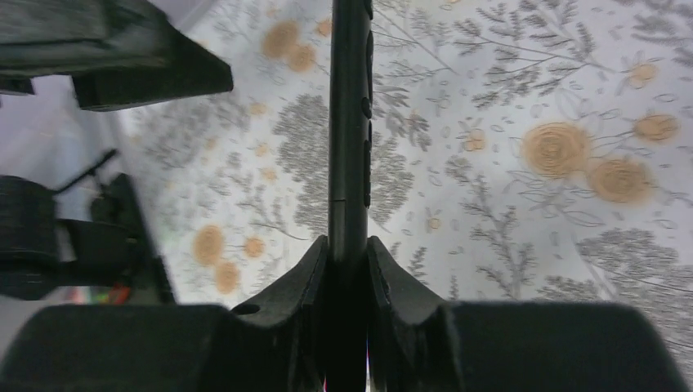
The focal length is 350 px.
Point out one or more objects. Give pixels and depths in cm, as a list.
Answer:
- remote (349, 122): 11.4 cm

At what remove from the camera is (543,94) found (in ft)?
0.802

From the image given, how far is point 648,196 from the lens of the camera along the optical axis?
0.680 ft

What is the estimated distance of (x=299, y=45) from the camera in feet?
1.151

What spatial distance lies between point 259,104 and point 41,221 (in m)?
0.207

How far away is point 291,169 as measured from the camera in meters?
0.319

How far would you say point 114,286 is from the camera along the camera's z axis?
14.06 inches

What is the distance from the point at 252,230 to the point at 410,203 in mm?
147

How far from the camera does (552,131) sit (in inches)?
9.33

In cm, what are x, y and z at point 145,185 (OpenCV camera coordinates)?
(-23.2, -1.6, 39.8)

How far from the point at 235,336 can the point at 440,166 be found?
243 millimetres

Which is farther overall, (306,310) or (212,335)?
(306,310)

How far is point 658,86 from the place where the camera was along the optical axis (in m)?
0.218

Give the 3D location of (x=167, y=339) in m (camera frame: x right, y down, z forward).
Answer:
(-0.017, 0.013, 0.032)

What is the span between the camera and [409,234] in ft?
0.856

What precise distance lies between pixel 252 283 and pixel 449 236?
0.564ft

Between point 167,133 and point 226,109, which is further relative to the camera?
point 167,133

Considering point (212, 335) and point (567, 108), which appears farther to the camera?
point (567, 108)
